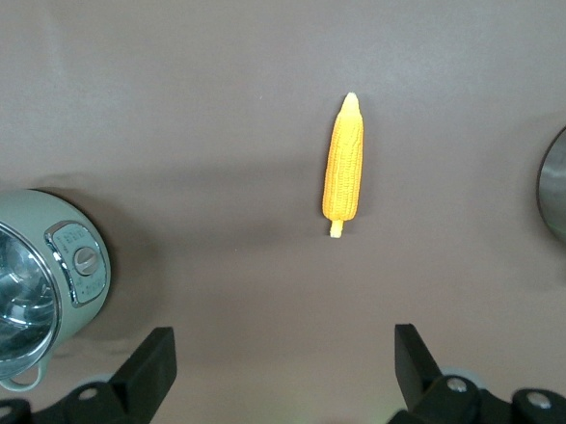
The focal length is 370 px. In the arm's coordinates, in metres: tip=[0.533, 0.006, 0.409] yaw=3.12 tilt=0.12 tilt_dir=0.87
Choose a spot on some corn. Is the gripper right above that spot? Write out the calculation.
Corn: at (343, 171)
Spot straight below the gripper: (320, 178)
Gap right in the picture: about 0.034 m
Gap up in the picture: about 0.017 m
Picture right, in the arm's axes = (cos(yaw), sin(yaw)) = (cos(3.12), sin(3.12)) = (-1.000, 0.022)
Picture up, in the arm's axes = (-sin(yaw), cos(yaw)) = (-0.022, -1.000)
Move = gap right * picture right + gap up * picture up = 0.034 * (-1.000, 0.022) + 0.017 * (-0.022, -1.000) = (-0.034, -0.016) m
Target = tip + move = (0.533, 0.006) + (-0.034, -0.016) = (0.499, -0.010) m
Distance to move = sqrt((-0.034)^2 + (-0.016)^2) = 0.038 m
Lined up (within 0.02 m)? 0.038 >= 0.02, so no
